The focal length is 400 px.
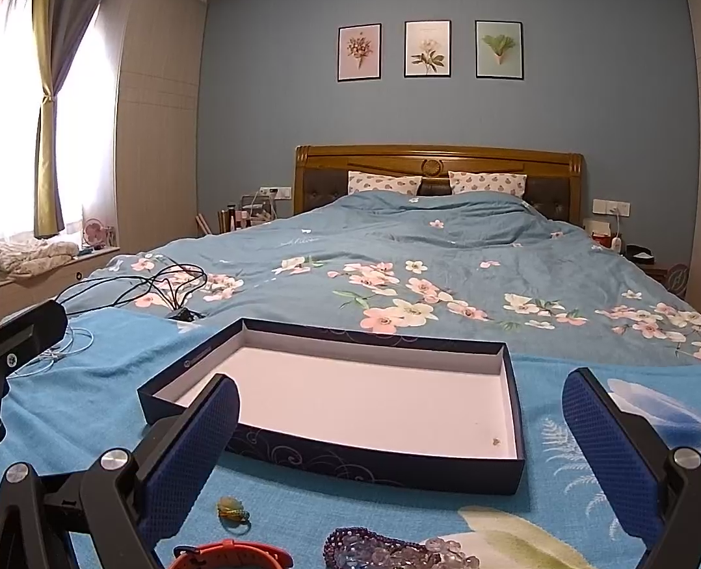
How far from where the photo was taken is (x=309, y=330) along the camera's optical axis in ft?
1.441

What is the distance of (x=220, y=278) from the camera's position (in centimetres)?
110.1

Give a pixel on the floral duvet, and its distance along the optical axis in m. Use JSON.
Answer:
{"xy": [415, 264], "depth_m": 1.069}

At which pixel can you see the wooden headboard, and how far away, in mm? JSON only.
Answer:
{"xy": [438, 160], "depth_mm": 2238}

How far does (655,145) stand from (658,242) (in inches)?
24.50

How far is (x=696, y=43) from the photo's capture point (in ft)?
4.772

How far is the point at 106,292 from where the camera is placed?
0.899 meters

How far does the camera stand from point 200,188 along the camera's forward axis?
2.959 meters

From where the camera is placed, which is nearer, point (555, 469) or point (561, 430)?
point (555, 469)

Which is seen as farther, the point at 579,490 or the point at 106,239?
the point at 106,239

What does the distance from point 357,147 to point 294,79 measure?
0.714m

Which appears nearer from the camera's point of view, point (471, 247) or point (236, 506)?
point (236, 506)

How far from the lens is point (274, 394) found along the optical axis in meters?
0.356

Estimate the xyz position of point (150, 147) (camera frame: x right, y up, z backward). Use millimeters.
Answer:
(-1424, 923, -2429)

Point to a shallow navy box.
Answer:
[512, 420]

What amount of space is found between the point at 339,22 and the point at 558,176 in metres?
1.754

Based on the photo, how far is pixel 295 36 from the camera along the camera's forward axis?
2395 millimetres

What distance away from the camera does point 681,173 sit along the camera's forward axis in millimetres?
1784

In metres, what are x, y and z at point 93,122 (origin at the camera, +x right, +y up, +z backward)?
(-1.802, 1.061, -2.157)

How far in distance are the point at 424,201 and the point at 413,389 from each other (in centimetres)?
181.5
